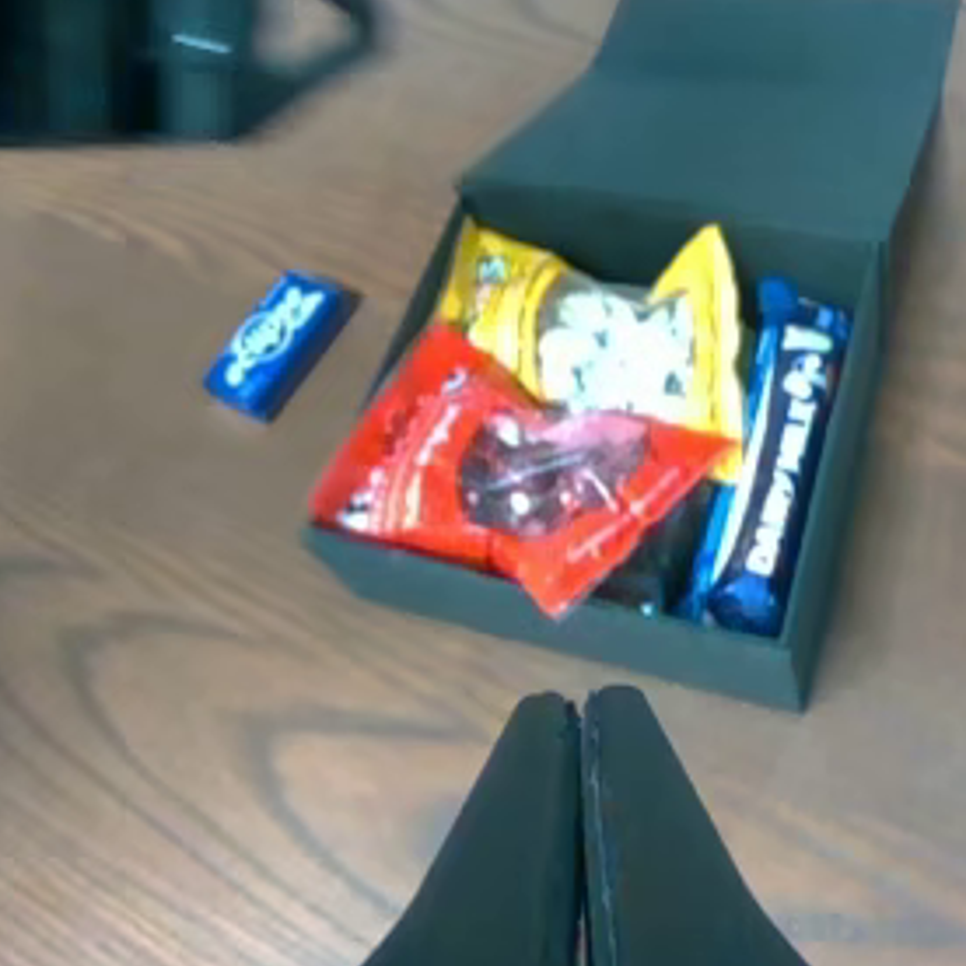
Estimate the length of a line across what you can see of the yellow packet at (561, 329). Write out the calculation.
Physical size ≈ 12.9 cm
Opposite edges: (459, 328), (739, 332)
Apparent size = √((739 − 459)² + (332 − 328)²) = 280 px
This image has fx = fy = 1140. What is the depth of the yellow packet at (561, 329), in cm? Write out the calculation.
Distance from the camera = focal length × physical size ÷ apparent size = 1140 × 12.9 ÷ 280 = 52.5 cm
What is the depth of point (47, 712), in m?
0.526
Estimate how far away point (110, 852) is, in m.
0.483
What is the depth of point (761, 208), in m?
0.494
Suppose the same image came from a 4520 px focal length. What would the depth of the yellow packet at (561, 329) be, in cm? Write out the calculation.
Distance from the camera = focal length × physical size ÷ apparent size = 4520 × 12.9 ÷ 280 = 208.2 cm
